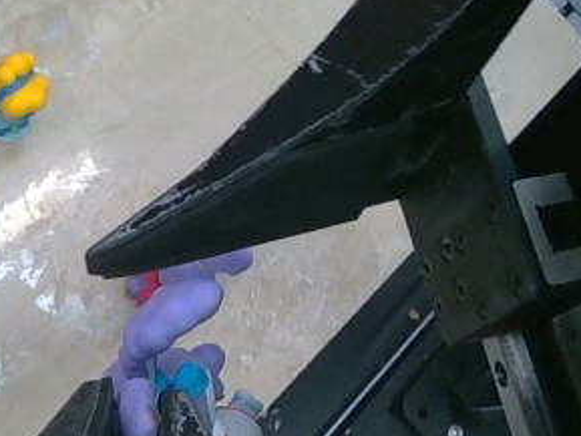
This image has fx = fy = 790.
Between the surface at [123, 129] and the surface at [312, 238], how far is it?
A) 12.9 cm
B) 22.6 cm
A
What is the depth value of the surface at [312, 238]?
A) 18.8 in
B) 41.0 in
A
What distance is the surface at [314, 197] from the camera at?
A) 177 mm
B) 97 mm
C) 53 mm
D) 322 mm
A
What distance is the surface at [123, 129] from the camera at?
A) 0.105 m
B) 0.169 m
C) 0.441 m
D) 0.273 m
C
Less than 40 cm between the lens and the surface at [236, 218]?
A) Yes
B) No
A
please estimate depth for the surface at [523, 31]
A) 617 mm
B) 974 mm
A
